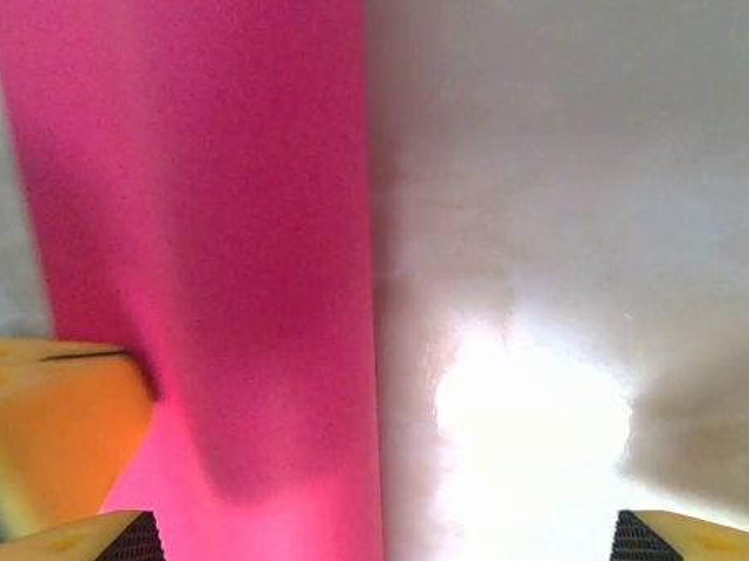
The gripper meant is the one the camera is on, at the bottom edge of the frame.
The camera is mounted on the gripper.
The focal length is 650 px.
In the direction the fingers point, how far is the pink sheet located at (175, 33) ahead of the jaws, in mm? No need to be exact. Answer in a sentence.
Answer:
The pink sheet located at (175, 33) is 36 millimetres ahead.
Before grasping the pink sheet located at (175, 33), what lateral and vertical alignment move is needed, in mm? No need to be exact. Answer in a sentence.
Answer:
The offset is 32 millimetres to the left and 66 millimetres up.
